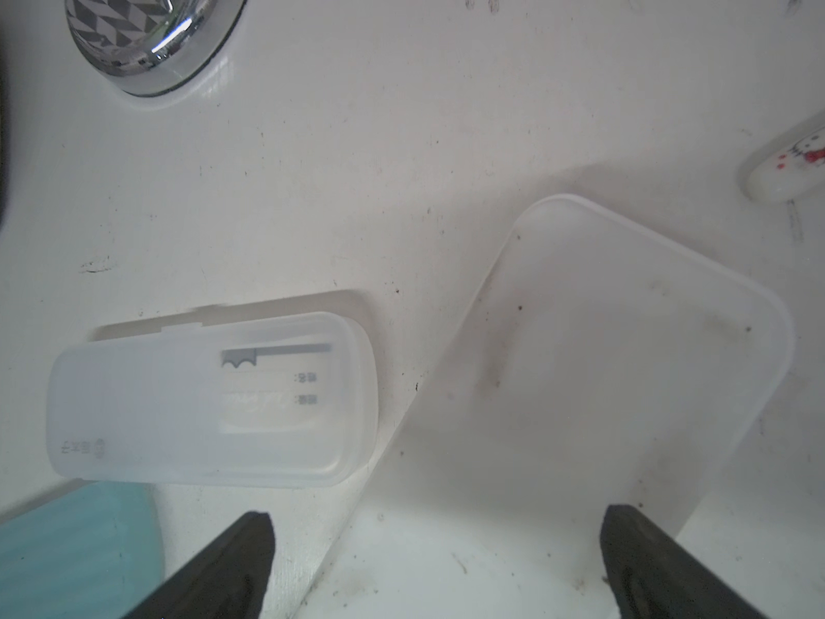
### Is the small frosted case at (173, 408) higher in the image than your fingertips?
yes

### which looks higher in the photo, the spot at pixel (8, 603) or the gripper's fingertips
the gripper's fingertips

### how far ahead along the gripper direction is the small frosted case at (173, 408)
83 mm

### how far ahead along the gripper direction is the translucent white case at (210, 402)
80 mm

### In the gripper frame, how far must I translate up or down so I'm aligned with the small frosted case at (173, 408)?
36 mm down

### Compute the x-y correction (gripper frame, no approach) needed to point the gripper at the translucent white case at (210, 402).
106 mm to the left and 29 mm down

